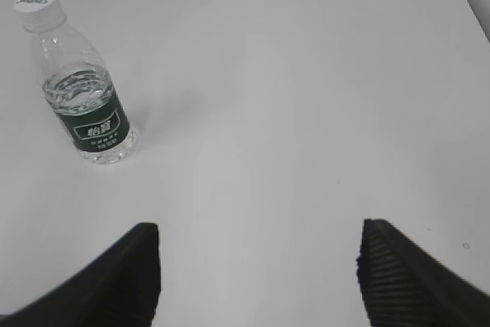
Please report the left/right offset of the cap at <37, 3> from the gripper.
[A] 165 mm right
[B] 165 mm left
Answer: [B] 165 mm left
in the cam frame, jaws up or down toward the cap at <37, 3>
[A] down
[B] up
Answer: [B] up
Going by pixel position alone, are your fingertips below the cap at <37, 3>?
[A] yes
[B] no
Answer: [A] yes
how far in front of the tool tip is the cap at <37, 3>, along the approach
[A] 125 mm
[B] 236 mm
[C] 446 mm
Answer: [B] 236 mm
